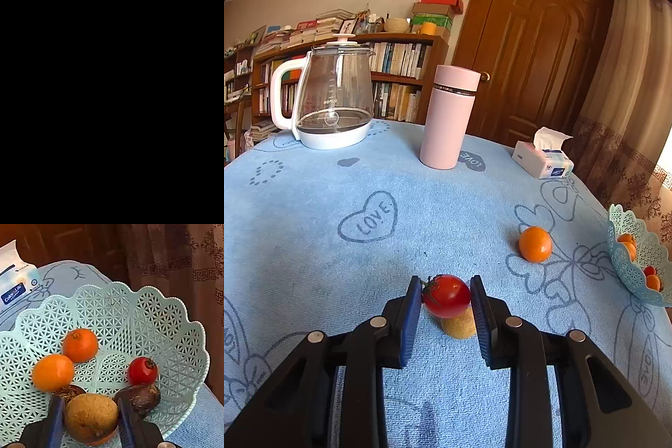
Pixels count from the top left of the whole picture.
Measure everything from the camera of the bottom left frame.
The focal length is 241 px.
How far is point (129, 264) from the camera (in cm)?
104.4
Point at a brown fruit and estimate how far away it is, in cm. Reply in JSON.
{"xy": [90, 418], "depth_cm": 10.7}
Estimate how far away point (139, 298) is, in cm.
26.2
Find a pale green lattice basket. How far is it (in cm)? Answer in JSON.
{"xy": [123, 318], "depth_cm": 27.8}
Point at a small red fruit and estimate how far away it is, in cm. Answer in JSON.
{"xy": [142, 371], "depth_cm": 21.2}
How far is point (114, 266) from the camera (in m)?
1.31
